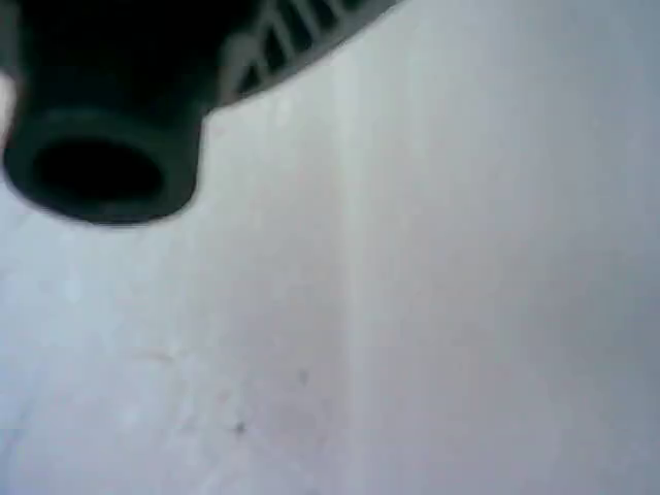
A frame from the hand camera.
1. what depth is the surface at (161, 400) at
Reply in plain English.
Estimated at 22.7 cm.
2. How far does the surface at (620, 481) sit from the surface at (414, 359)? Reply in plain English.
They're about 11.2 cm apart.
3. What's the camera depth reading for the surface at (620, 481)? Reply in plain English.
Looks like 21.9 cm.
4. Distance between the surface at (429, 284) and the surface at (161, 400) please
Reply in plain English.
The distance is about 14.1 cm.
